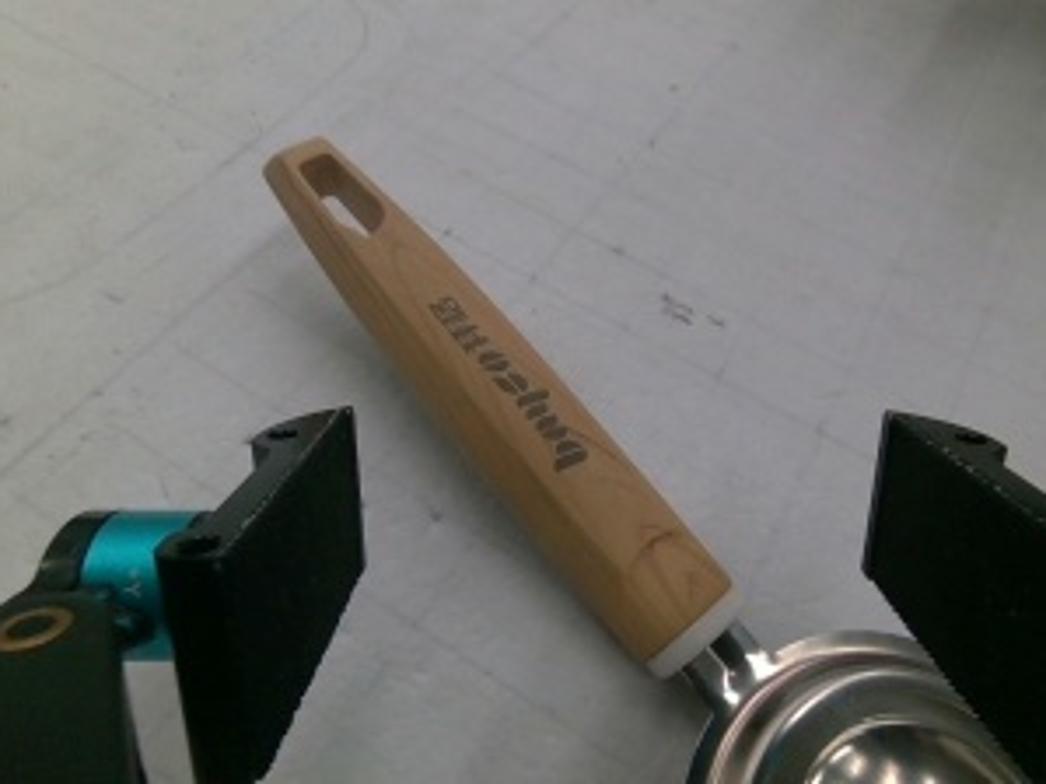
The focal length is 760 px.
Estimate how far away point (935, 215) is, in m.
0.20
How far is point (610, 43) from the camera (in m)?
0.22
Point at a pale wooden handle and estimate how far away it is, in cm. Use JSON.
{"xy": [638, 568], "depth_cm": 12.0}
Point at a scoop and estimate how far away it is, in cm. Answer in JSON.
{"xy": [848, 750], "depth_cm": 11.8}
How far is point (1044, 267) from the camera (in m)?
0.19
